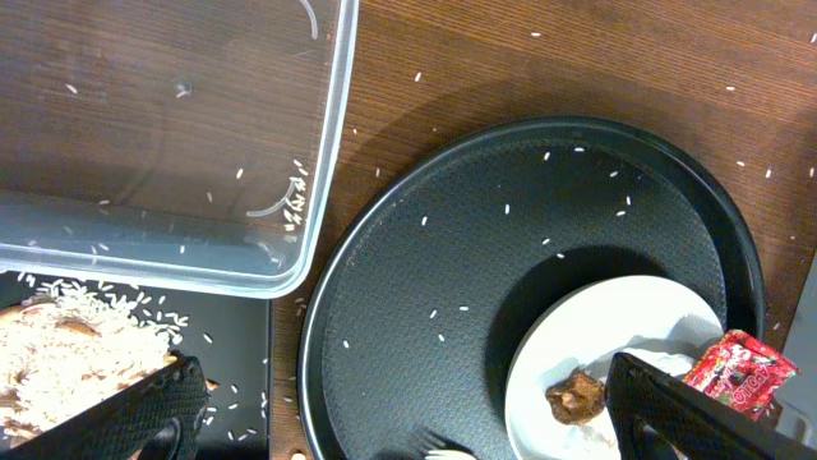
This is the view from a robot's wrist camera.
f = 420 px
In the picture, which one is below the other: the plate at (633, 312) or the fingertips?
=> the fingertips
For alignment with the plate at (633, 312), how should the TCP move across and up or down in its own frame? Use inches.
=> right 7.0 in, then down 5.1 in
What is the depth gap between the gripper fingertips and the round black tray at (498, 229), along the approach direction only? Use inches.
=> 7.8 in
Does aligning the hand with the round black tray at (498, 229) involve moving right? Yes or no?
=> yes
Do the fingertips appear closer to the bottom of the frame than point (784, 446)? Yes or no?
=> no
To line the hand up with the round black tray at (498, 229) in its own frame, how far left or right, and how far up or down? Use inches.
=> right 2.5 in, then down 2.3 in
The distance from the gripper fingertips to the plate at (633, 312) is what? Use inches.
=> 11.5 in
